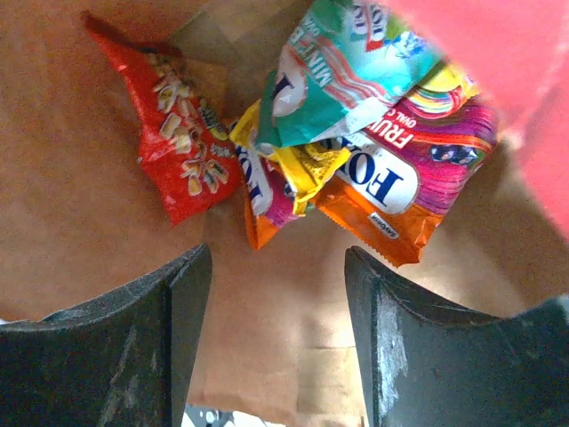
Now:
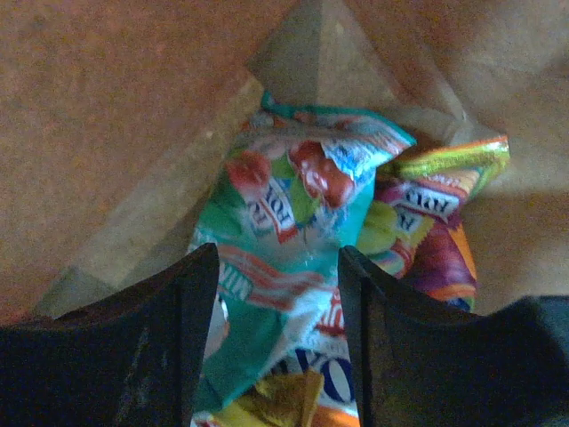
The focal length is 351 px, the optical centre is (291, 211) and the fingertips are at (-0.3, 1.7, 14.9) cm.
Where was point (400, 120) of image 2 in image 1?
out of view
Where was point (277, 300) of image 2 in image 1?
[345, 97]
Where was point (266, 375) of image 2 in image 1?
[315, 143]
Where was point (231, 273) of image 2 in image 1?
[320, 62]
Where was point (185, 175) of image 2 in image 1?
out of view
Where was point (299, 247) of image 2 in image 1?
[377, 60]
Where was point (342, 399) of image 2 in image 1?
[357, 181]
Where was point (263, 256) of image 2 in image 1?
[348, 57]
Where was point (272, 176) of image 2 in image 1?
out of view
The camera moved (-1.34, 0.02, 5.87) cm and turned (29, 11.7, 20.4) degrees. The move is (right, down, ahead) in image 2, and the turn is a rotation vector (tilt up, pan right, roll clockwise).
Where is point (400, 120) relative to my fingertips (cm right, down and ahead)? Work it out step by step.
Same point in image 1: out of view, so can't triangulate
Depth ≈ 25.5 cm
Right of the camera = (x - centre x) * depth / focal length = (400 - 291) * 25.5 / 351 = 7.9 cm
Down from the camera = (y - centre y) * depth / focal length = (120 - 211) * 25.5 / 351 = -6.6 cm
From the fingertips = (right, down, depth) - fingertips = (7.9, -6.6, 25.5) - (-0.3, 1.7, 14.9) = (8.2, -8.3, 10.6) cm
Between the fingers? no
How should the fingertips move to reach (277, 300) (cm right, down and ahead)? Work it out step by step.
Same point in image 1: (345, 97)
Lens distortion: small
With the camera's turn undone = (345, 97) rotated by (-29, -11.7, -20.4) degrees = (262, 278)
Disparity in y = 278 - 300 = -22 px
Pixels from centre = 278 - 211 = 67 px
Depth = (focal length * move down - pixels from centre * move ahead) / disparity = (351 * 0.02 - 67 * 5.87) / (-22) = (7.02 - 393.29) / (-22) = -386.27 / (-22) = 17.6 cm
Right of the camera = (x - centre x) * depth / focal length = (277 - 291) * 17.6 / 351 = -0.7 cm
Down from the camera = (y - centre y) * depth / focal length = (300 - 211) * 17.6 / 351 = 4.5 cm
From the fingertips = (right, down, depth) - fingertips = (-0.7, 4.5, 17.6) - (-0.3, 1.7, 14.9) = (-0.4, 2.8, 2.7) cm
Between the fingers? no
